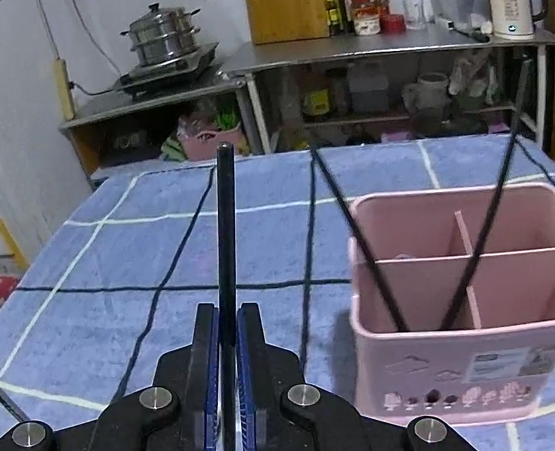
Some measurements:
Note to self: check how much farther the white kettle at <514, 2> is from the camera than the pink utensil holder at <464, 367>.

The difference in camera distance, the white kettle at <514, 2> minus the pink utensil holder at <464, 367>, is 745 mm.

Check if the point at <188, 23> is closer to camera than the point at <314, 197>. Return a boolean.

false

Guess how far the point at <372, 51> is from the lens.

Measured from the camera, the point at <372, 51> is 1144 mm away.

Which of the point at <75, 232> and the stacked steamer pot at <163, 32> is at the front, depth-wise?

Depth-wise, of the point at <75, 232> and the stacked steamer pot at <163, 32>, the nearer is the point at <75, 232>.

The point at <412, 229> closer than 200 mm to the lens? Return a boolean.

false

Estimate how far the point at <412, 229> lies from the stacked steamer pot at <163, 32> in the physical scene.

In the real scene, the stacked steamer pot at <163, 32> and the point at <412, 229> are separated by 1312 mm, point to point.

